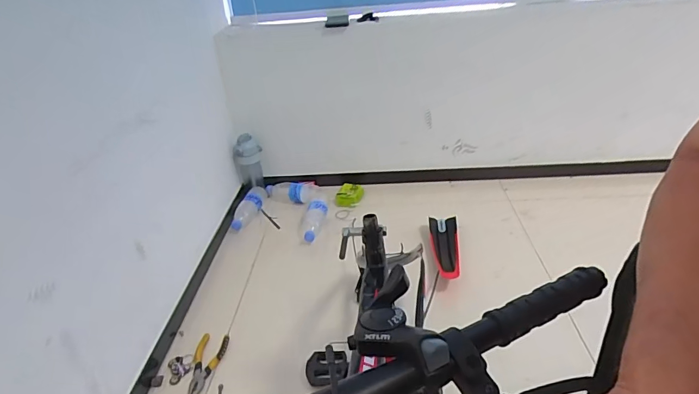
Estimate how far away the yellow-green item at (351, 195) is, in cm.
149.0
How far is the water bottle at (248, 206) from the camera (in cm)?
140.1
